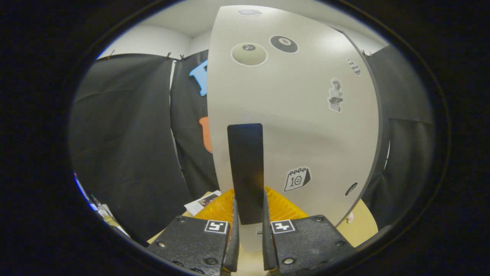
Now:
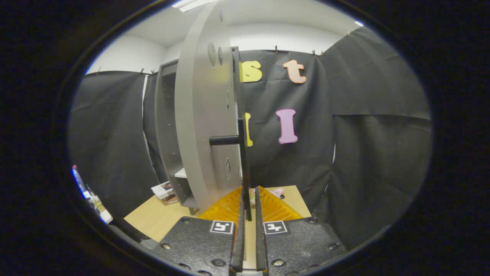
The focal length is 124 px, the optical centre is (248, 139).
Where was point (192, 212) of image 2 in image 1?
hidden
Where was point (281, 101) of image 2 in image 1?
hidden
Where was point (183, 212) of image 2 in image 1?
hidden
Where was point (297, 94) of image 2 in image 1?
hidden
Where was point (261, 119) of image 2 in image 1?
hidden
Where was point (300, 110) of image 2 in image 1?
hidden
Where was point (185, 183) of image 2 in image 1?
hidden
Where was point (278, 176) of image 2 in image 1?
hidden
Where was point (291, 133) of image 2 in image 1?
hidden
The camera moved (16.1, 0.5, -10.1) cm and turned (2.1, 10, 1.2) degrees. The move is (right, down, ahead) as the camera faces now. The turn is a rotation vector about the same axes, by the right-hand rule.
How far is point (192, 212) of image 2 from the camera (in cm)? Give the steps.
Same point in image 1: hidden, so can't triangulate
Estimated depth ≈ 56.0 cm
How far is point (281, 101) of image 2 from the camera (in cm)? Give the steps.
Same point in image 1: hidden, so can't triangulate
Estimated depth ≈ 92.2 cm
